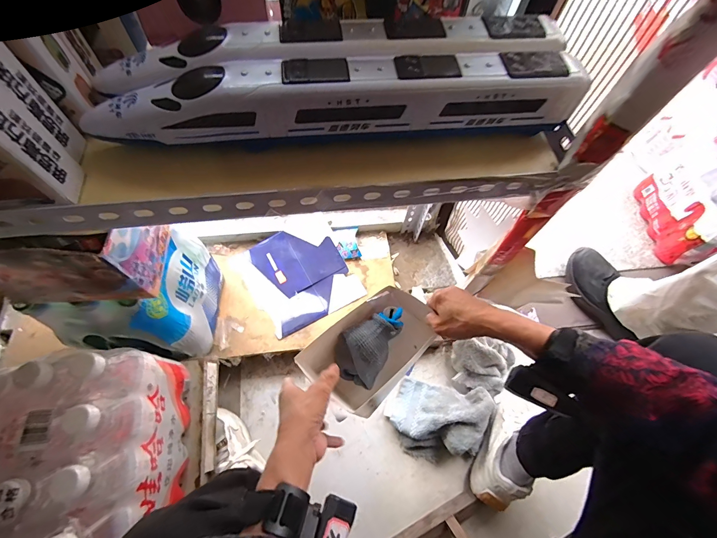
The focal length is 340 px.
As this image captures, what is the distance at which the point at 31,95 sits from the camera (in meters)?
0.25

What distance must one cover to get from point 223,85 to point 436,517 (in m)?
0.76

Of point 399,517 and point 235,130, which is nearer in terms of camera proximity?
point 235,130

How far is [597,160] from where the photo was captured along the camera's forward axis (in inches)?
10.45

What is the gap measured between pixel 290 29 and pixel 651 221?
1063mm

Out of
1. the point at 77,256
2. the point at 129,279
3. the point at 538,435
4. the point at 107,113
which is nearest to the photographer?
the point at 107,113

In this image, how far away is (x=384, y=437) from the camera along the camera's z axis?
71.6 cm

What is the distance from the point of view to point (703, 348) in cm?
38.7

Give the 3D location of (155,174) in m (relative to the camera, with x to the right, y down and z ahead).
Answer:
(-0.171, -0.079, 0.288)

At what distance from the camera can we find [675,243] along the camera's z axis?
84.1cm

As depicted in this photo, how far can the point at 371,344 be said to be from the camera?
445 millimetres

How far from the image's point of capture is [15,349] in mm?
719

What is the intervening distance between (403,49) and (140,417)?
526 millimetres

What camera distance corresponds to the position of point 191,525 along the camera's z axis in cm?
28.1

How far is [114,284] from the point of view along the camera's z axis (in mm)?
423

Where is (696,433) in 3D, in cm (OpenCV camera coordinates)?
(26.9, 13.1, 27.3)

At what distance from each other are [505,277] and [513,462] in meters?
0.36

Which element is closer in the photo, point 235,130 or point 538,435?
point 235,130

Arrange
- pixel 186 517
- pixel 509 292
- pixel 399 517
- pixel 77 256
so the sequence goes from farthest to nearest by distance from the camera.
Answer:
pixel 399 517 → pixel 509 292 → pixel 77 256 → pixel 186 517

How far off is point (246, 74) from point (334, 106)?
69mm

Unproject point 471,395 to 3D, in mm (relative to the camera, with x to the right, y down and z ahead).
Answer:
(234, 262, 707)

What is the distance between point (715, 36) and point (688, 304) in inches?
24.50
